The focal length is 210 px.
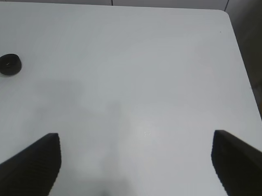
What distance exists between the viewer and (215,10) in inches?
28.88

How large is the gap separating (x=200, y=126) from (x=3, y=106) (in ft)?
1.404

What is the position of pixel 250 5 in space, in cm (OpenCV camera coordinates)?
(42.1, -32.7, 72.3)

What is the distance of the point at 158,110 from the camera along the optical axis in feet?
1.535

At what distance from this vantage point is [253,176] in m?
0.084

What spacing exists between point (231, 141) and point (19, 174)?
3.69 inches

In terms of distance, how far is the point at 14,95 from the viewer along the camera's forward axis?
46.9 centimetres

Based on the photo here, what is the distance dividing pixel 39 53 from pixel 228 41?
552mm

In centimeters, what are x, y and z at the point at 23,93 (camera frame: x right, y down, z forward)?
(-24.6, -1.2, 47.5)

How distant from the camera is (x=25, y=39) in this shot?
0.582 m

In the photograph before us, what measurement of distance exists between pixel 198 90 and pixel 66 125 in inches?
12.47

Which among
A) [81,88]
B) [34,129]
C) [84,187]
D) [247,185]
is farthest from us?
[81,88]

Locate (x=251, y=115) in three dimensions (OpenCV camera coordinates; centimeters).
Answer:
(27.2, 3.9, 47.4)

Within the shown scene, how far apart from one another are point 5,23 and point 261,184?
734 mm

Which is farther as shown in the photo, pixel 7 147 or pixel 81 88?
pixel 81 88

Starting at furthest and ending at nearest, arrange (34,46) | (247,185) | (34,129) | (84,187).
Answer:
(34,46)
(34,129)
(84,187)
(247,185)

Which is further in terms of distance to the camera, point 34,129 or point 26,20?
point 26,20

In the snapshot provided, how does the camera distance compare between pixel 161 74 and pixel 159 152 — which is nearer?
pixel 159 152

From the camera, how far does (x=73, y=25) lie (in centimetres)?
63.3

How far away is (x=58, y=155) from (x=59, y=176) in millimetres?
291

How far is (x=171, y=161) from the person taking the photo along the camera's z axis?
40.2 cm

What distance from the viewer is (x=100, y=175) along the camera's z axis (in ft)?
1.245

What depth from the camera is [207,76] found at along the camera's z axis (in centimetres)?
53.9
